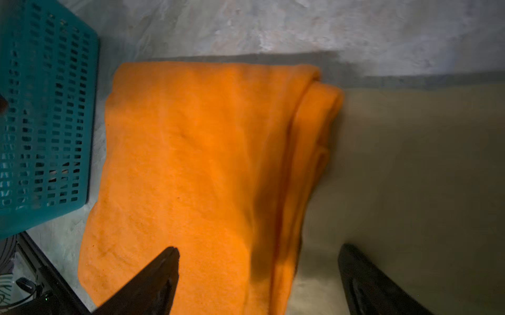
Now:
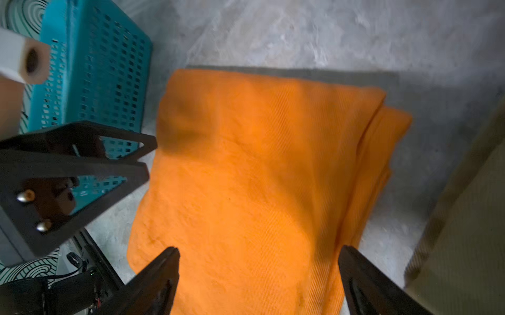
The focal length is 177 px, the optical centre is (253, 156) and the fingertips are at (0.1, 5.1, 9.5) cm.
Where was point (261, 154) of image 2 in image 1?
[206, 146]
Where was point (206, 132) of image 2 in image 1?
[153, 129]
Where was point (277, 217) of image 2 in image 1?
[226, 212]
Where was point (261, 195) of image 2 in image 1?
[209, 190]
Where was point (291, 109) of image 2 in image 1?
[233, 94]
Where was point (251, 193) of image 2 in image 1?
[200, 189]
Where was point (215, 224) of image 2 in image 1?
[166, 227]
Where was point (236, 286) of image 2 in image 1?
[189, 291]
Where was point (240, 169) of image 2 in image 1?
[187, 164]
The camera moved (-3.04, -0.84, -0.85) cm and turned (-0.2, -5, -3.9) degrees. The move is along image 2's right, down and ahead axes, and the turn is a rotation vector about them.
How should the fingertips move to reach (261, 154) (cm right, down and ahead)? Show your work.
Match in image 1: (206, 146)
Lens distortion: small
Without the rotation = (206, 146) rotated by (0.2, 5, 3.9) degrees = (223, 143)
Parallax in x = 223 - 261 = -38 px
Pixels from centre = 223 - 253 = -30 px
Depth = (focal length * move right - pixels from centre * move ahead) / parallax = (177 * (-3.04) - (-30) * (-0.85)) / (-38) = (-538.08 - 25.5) / (-38) = -563.58 / (-38) = 14.8 cm
Right of the camera = (x - centre x) * depth / focal length = (261 - 253) * 14.8 / 177 = 0.7 cm
Down from the camera = (y - centre y) * depth / focal length = (154 - 156) * 14.8 / 177 = -0.2 cm
Offset = (right, down, depth) - fingertips = (0.7, -0.2, 14.8) - (0.1, 5.1, 9.5) = (0.6, -5.3, 5.3) cm
Would the fingertips close on that exact spot? no
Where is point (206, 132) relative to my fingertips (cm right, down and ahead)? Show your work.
Match in image 1: (153, 129)
Lens distortion: small
Without the rotation = (153, 129) rotated by (0.2, 5, 3.9) degrees = (174, 124)
Parallax in x = 174 - 206 = -32 px
Pixels from centre = 174 - 253 = -79 px
Depth = (focal length * move right - pixels from centre * move ahead) / parallax = (177 * (-3.04) - (-79) * (-0.85)) / (-32) = (-538.08 - 67.15) / (-32) = -605.23 / (-32) = 18.9 cm
Right of the camera ≈ -5.0 cm
Down from the camera ≈ -2.4 cm
Offset = (right, down, depth) - fingertips = (-5.0, -2.4, 18.9) - (0.1, 5.1, 9.5) = (-5.1, -7.5, 9.4) cm
Would the fingertips close on that exact spot? no
